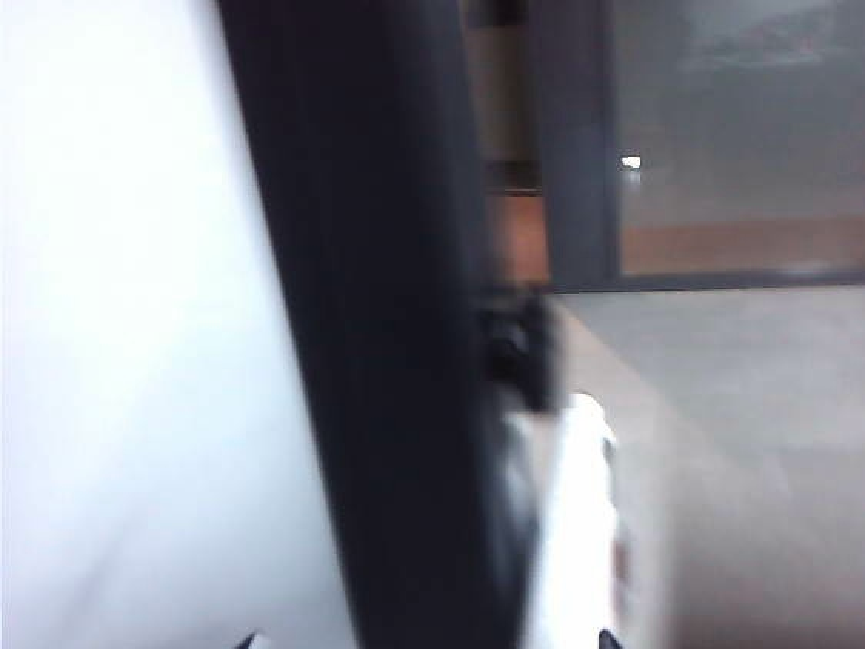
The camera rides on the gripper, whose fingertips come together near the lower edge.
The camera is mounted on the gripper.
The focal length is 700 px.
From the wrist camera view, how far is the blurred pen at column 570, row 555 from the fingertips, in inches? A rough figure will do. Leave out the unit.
2
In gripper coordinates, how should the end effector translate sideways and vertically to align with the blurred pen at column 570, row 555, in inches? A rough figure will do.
1 to the right, then 1 down
